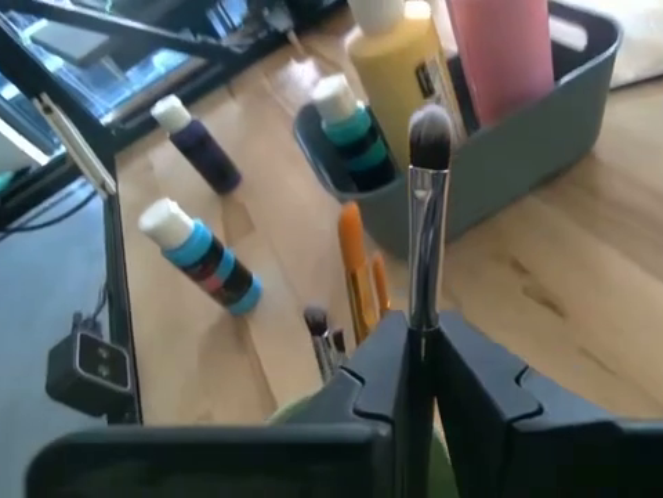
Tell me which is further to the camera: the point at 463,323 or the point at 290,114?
the point at 290,114

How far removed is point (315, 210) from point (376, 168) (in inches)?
3.33

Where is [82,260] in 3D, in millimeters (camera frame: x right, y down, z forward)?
(-1210, 57, 2337)

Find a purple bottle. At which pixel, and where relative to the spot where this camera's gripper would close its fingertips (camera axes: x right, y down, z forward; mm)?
(202, 145), offset (-144, -117, 336)

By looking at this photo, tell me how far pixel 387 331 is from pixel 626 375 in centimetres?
18.2

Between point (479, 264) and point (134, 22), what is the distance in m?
0.56

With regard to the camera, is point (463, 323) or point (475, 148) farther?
point (475, 148)

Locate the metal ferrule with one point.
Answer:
(415, 299)

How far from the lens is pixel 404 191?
0.821 ft

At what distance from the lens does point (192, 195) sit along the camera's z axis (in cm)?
50.6

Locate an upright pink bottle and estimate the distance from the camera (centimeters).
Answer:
(499, 56), 24.3 centimeters

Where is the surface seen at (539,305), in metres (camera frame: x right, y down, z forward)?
(0.120, 0.032, 0.247)

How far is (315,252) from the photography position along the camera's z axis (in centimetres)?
36.0

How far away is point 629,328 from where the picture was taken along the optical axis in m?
0.22

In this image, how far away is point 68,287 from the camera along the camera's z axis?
2229 millimetres

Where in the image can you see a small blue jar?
(351,132)

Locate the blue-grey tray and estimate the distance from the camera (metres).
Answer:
(561,103), 0.246 metres

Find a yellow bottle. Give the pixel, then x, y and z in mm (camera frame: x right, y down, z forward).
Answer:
(399, 69), at (36, -93, 230)

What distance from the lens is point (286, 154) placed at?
0.47 metres

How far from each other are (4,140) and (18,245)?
0.87 metres

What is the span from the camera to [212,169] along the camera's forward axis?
0.46 m

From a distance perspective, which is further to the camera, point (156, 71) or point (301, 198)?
point (156, 71)

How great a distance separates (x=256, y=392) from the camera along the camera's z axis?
30.1cm
